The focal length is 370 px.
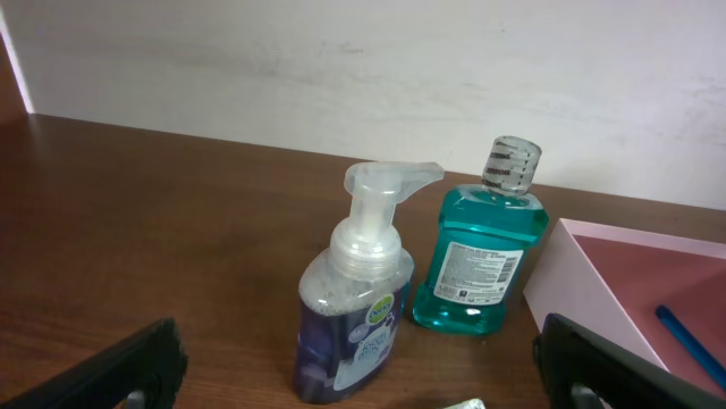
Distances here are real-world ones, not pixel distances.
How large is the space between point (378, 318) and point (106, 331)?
0.214 metres

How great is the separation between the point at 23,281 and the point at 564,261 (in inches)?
18.26

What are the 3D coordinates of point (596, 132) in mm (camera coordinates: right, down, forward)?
(371, -117, 584)

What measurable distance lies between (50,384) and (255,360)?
9.06 inches

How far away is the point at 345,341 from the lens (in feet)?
0.715

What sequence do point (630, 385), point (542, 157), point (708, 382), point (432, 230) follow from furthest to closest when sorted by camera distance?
point (542, 157) > point (432, 230) > point (708, 382) > point (630, 385)

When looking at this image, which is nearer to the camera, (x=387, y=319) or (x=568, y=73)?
(x=387, y=319)

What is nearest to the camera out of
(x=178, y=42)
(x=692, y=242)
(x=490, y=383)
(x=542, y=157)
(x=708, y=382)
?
(x=490, y=383)

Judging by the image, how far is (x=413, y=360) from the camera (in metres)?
0.294

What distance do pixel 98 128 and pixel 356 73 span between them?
0.431 meters

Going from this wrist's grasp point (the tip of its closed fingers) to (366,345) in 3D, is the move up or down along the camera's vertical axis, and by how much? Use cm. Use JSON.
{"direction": "down", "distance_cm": 5.5}

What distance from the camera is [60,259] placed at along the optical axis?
336 mm

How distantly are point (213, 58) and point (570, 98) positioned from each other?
545mm

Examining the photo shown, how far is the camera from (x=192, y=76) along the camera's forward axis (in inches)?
22.41

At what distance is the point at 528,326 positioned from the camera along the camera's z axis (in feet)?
1.132

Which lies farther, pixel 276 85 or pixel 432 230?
pixel 276 85

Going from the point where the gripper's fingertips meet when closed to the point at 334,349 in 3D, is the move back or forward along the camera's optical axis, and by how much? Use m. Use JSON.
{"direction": "forward", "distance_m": 0.124}

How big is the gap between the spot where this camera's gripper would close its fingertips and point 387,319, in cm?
14.4

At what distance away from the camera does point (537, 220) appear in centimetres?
26.0

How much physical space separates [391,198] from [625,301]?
0.335 metres

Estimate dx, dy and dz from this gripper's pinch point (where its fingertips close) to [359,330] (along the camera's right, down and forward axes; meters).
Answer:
(-0.002, 0.040, 0.123)

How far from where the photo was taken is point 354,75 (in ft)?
1.823

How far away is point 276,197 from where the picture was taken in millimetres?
483

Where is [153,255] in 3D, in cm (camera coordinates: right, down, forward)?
(-20.6, 4.8, 35.8)

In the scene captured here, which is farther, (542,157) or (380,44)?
(542,157)

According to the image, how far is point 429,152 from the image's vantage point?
2.014ft

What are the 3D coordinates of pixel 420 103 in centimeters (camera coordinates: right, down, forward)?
(8.8, -15.8, 57.3)
